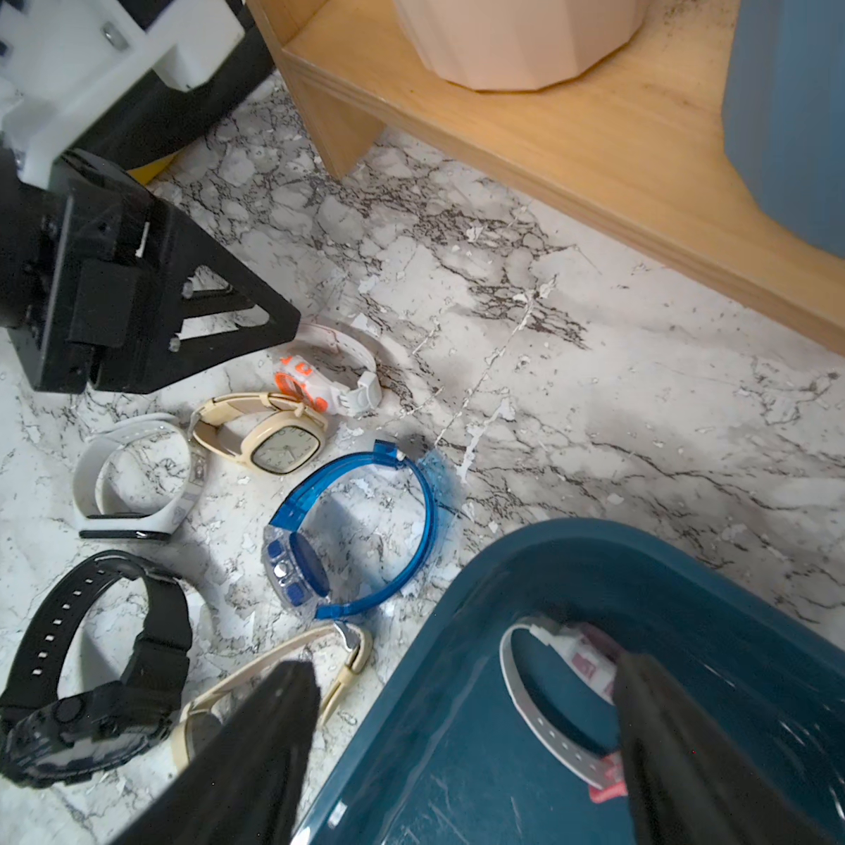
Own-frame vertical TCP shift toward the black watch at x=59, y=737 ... down
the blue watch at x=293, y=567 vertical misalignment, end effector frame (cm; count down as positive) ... 4.9
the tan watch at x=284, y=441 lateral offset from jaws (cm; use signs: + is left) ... 7.9
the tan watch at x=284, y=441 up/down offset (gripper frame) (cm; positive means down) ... 2.1
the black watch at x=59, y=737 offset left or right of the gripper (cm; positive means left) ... 14.1
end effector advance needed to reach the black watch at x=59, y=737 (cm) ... 4.1
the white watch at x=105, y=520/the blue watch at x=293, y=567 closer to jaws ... blue watch
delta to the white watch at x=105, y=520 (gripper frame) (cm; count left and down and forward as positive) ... 16.9, 5.6, 12.2
